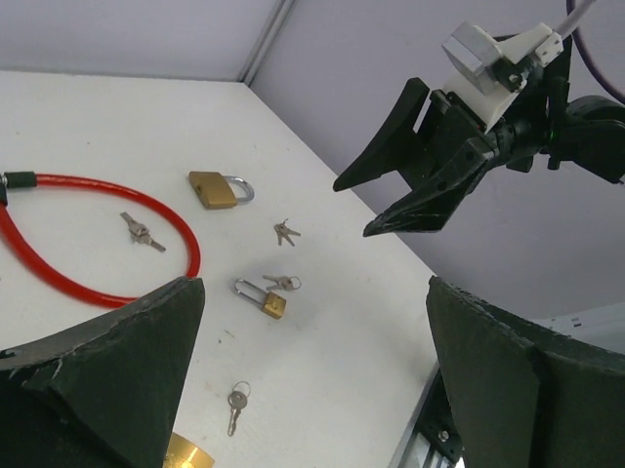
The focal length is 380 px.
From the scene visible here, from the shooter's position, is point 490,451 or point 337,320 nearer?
point 490,451

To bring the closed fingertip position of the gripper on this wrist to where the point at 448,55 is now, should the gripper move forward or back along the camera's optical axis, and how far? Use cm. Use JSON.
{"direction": "forward", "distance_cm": 13.9}

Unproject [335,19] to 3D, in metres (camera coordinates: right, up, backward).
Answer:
(0.047, 0.456, -0.794)

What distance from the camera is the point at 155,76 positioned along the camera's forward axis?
729 millimetres

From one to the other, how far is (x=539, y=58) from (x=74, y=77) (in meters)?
0.62

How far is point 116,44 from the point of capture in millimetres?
623

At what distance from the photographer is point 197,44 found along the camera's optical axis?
749 millimetres

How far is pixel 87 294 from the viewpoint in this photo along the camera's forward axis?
1.198 ft

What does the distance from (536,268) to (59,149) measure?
0.82 metres

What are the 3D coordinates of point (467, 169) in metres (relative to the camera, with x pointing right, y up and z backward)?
(0.121, 0.054, -0.299)

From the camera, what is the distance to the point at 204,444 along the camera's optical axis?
345mm

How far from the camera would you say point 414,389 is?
54.2 centimetres

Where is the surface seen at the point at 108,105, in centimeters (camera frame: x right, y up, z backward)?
(-31.1, 20.2, -57.9)

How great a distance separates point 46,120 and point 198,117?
255 millimetres

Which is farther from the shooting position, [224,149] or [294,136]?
[294,136]

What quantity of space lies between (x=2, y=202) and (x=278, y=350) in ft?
1.07

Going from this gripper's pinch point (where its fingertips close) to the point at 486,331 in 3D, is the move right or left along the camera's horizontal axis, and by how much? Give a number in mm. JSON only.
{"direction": "right", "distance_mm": 44}

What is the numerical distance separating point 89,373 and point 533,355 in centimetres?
8.9

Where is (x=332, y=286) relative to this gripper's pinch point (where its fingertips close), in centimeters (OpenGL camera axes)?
(3.0, -5.7, -44.3)

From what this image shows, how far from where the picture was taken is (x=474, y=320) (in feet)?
0.34

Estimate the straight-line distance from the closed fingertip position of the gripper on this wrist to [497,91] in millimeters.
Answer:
235

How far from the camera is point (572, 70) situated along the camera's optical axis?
24.57 inches

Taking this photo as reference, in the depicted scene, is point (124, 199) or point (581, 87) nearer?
point (124, 199)

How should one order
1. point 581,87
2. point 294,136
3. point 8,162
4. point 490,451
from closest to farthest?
point 490,451, point 8,162, point 581,87, point 294,136

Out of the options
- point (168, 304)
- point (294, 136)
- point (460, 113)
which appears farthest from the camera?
point (294, 136)

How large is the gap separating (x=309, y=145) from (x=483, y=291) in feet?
1.67

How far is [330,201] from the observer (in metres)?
0.76
